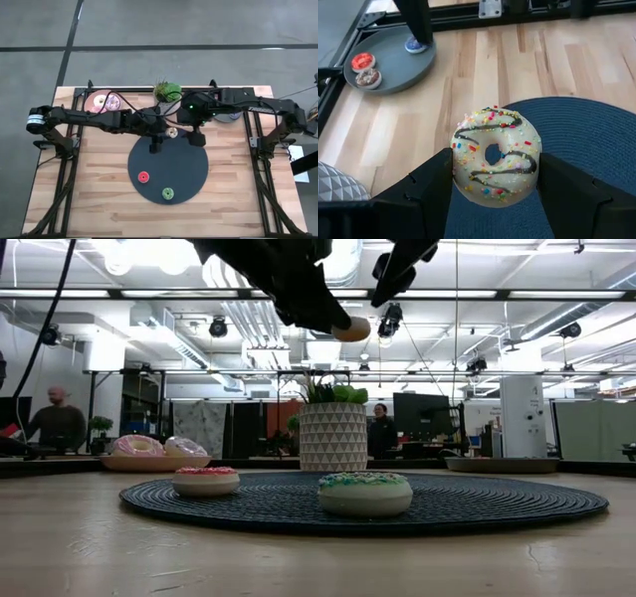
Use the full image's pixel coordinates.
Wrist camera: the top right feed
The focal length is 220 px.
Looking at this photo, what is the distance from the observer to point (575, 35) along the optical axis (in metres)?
0.428

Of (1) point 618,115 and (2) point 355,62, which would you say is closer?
(1) point 618,115

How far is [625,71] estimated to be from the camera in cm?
36.3

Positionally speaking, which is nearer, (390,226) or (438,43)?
(390,226)

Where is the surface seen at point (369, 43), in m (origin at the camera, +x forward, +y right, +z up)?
(0.485, -0.243, 0.172)

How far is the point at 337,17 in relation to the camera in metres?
2.387

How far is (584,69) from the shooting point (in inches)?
14.88

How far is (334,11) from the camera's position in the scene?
246.1cm

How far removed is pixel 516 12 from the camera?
18.25 inches

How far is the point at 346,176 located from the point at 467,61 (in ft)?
0.946

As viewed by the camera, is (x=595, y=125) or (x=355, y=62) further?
(x=355, y=62)

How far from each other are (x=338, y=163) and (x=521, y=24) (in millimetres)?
442

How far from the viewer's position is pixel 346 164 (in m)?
0.338

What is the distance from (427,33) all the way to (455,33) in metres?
0.425

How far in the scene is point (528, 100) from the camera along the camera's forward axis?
1.157 feet

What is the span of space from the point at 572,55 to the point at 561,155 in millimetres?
207

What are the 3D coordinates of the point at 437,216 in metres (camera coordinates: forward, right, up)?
(0.073, -0.014, -0.033)
